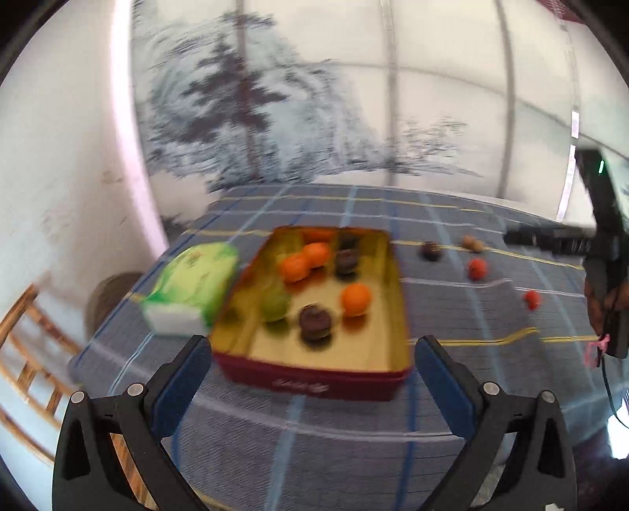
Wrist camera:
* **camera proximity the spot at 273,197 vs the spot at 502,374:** The spot at 502,374.
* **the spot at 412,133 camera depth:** 71.4 centimeters.
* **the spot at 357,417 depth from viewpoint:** 17.7 centimeters.
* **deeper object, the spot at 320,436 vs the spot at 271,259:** The spot at 271,259.
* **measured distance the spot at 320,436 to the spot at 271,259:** 24.6 centimeters.
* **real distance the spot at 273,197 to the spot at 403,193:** 37.3 centimeters.
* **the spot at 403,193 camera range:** 64.9 centimeters.
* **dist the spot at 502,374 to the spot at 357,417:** 16.6 centimeters.
